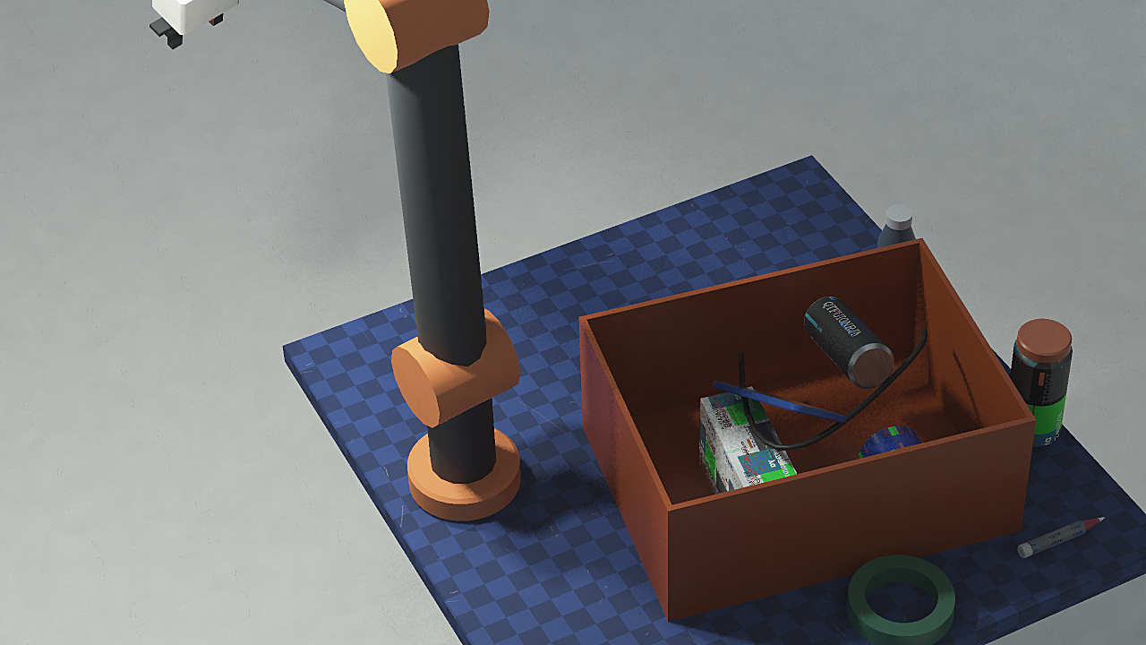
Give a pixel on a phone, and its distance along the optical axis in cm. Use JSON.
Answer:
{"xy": [780, 401], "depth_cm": 264.1}

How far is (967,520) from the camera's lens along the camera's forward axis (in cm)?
271.6

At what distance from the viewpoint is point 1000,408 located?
271.3 centimetres

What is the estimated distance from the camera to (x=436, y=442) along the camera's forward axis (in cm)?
275.1

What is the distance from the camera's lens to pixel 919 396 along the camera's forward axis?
9.530 feet

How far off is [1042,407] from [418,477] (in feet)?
2.25

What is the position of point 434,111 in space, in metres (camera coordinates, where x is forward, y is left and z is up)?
(2.447, 0.132, 0.201)

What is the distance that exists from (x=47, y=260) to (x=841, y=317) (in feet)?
6.88

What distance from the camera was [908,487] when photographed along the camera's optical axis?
265.0 centimetres

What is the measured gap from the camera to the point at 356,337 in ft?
9.86

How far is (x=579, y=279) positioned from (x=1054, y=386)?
0.60m

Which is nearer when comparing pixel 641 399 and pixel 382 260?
pixel 641 399

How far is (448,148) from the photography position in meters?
2.48

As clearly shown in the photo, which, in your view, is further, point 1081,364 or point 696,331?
point 1081,364

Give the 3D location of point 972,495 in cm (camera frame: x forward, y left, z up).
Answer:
(269.0, -41.9, -18.2)

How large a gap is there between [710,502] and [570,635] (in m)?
0.22

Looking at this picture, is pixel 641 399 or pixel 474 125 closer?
pixel 641 399

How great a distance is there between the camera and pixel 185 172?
4.64 m
